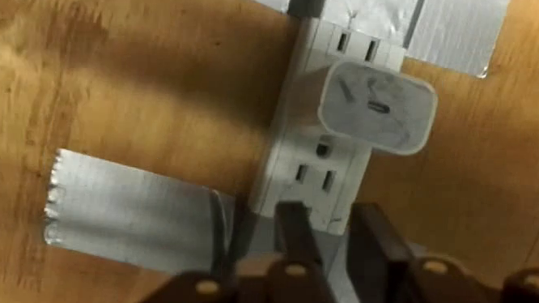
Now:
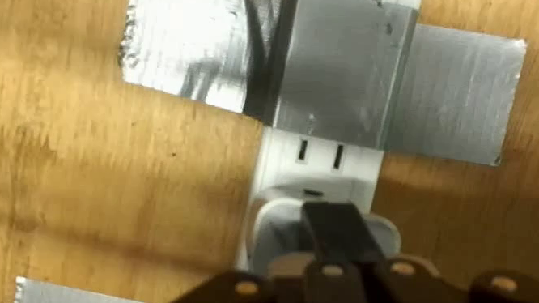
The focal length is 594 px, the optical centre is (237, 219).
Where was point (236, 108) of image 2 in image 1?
[279, 6]
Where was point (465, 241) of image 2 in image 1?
[452, 139]
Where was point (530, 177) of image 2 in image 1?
[507, 89]
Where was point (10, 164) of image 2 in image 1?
[61, 37]
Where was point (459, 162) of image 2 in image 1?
[454, 72]
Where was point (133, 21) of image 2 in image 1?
out of view
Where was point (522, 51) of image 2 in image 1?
out of view
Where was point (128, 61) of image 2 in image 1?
out of view
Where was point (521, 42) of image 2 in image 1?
out of view
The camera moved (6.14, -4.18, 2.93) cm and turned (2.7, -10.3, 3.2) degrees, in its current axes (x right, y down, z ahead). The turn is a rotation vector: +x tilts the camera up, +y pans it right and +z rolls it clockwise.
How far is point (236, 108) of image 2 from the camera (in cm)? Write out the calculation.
Match in image 1: (279, 6)
Lens distortion: small
Without the rotation = (279, 6) rotated by (-2.7, 10.3, -3.2) degrees = (376, 27)
Parallax in x = 376 - 236 = 140 px
Pixels from centre = 376 - 237 = 139 px
Depth = (focal length · move right - pixels from centre · move ahead) / parallax = (594 · 6.14 - 139 · 2.93) / 140 = (3647.16 - 407.27) / 140 = 3239.89 / 140 = 23.1 cm
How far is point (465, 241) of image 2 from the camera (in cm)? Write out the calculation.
Match in image 1: (452, 139)
Lens distortion: small
Without the rotation = (452, 139) rotated by (-2.7, 10.3, -3.2) degrees = (576, 146)
Parallax in x = 576 - 465 = 111 px
Pixels from centre = 576 - 237 = 339 px
Depth = (focal length · move right - pixels from centre · move ahead) / parallax = (594 · 6.14 - 339 · 2.93) / 111 = (3647.16 - 993.27) / 111 = 2653.89 / 111 = 23.9 cm
